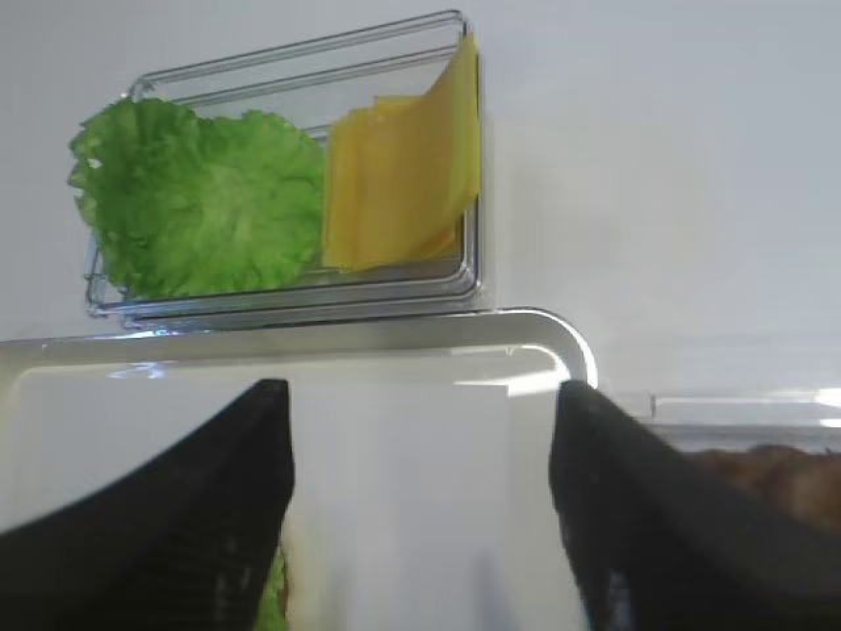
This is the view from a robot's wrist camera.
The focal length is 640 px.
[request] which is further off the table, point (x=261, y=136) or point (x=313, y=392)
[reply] It's point (x=261, y=136).
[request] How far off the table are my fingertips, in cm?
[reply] The tips are 17.9 cm up.
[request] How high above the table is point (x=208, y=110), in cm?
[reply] It's 3.9 cm up.
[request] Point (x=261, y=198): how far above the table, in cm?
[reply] It's 3.0 cm up.
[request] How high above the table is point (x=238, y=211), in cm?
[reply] Its height is 3.2 cm.
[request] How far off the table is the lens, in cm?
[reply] It's 29.7 cm up.
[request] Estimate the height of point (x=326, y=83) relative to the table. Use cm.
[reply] Its height is 3.7 cm.
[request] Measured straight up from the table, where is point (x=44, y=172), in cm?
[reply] It's 0.0 cm up.
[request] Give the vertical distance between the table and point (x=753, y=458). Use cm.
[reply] Its height is 4.5 cm.
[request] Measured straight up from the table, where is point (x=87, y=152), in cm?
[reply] Its height is 8.8 cm.
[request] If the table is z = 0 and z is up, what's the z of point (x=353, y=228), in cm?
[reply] Its height is 3.5 cm.
